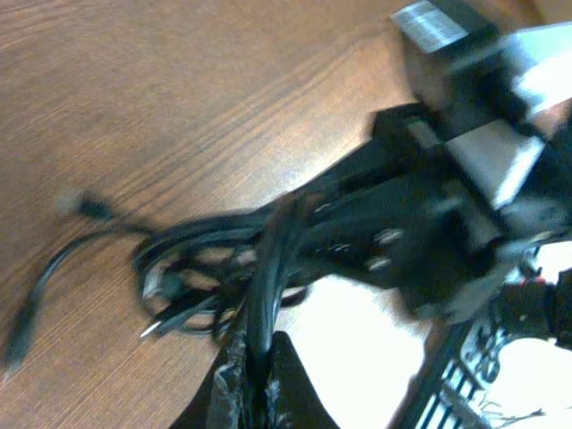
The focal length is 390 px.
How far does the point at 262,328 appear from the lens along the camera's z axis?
0.084m

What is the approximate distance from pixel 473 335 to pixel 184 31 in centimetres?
45.6

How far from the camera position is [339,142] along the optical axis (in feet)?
1.413

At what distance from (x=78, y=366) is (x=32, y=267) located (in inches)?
3.04

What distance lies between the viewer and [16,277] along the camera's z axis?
25.5 centimetres

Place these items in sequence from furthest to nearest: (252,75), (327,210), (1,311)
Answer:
(252,75), (1,311), (327,210)

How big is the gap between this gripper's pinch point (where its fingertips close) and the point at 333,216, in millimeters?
84

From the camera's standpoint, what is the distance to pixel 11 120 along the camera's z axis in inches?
10.58

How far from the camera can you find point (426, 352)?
444 millimetres

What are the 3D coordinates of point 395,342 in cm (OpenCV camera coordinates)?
(11.7, 13.8, 42.2)

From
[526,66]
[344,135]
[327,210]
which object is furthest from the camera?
[344,135]

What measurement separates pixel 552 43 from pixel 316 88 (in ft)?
1.031

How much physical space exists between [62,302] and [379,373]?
0.309 m

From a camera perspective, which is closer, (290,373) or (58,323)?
(290,373)

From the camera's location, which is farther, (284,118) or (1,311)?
(284,118)

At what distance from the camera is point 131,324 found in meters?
0.289

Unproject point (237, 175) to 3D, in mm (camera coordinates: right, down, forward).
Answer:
(-45, -36, 359)

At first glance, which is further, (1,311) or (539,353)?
(539,353)

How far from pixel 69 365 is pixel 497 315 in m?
0.458

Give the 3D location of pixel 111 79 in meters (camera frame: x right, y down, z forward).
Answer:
(-0.144, -0.112, 0.312)

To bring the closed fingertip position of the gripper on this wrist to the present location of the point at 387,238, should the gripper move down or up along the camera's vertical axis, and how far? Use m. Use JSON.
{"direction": "up", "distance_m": 0.023}

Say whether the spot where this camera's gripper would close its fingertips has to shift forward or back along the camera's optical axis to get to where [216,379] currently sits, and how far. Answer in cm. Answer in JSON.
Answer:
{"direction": "back", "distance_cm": 2.8}

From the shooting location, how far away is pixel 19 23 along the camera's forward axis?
0.925 ft

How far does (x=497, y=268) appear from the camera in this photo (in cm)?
16.8

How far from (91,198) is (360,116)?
1.005 ft

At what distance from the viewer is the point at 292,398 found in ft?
0.205

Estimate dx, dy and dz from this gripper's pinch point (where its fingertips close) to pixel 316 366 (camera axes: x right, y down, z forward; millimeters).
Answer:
(34, 110, 272)
